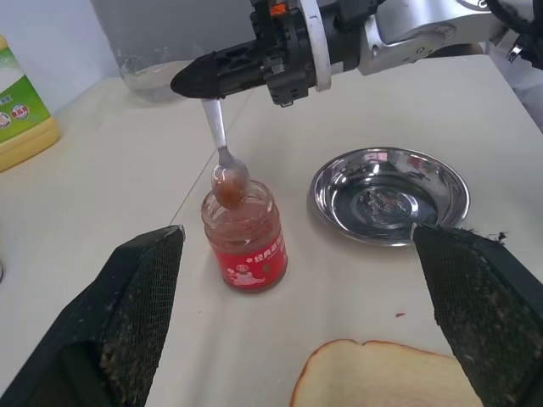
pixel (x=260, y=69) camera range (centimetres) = 22.9
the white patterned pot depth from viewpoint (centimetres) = not in this picture
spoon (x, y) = (x=222, y=145)
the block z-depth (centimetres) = no block in this image
